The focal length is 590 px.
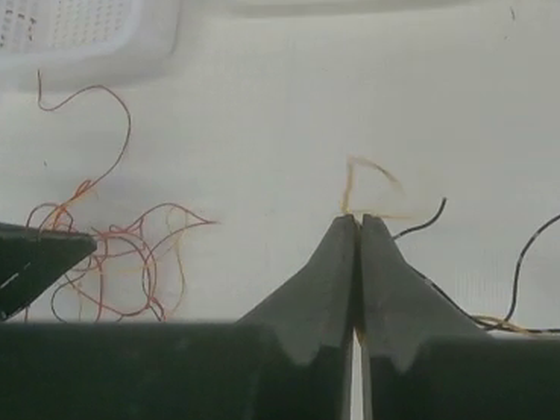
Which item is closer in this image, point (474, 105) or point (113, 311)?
point (474, 105)

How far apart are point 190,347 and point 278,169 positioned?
544 millimetres

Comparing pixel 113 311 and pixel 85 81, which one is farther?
pixel 85 81

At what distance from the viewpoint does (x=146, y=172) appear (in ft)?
2.130

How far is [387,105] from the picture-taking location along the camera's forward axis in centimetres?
53.5

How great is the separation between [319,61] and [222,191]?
162 mm

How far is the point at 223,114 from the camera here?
0.616 metres

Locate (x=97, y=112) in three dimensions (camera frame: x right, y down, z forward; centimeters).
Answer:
(-20.5, -11.2, 69.4)

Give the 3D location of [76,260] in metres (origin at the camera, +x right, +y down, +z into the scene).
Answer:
(-0.157, 0.037, 0.490)

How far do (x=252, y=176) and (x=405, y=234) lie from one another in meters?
0.166

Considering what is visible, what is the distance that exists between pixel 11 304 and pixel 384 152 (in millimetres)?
319

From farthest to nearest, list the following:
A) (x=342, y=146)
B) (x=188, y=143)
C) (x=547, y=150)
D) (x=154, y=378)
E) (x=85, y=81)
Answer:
(x=85, y=81) > (x=188, y=143) > (x=342, y=146) > (x=547, y=150) > (x=154, y=378)

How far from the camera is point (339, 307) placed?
3.46 inches

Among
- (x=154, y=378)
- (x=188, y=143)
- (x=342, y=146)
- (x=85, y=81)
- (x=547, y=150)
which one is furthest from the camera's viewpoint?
(x=85, y=81)

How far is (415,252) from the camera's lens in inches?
19.89

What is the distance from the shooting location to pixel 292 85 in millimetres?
584

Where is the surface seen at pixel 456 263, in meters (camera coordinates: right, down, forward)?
(0.148, 0.044, 0.489)

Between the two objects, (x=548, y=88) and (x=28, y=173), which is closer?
(x=548, y=88)

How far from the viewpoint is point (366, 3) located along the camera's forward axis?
0.558 metres

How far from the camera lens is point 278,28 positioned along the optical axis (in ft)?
1.974

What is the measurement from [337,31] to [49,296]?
1.371 ft

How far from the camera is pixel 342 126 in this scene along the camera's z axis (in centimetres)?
55.3

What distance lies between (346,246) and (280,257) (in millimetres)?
441
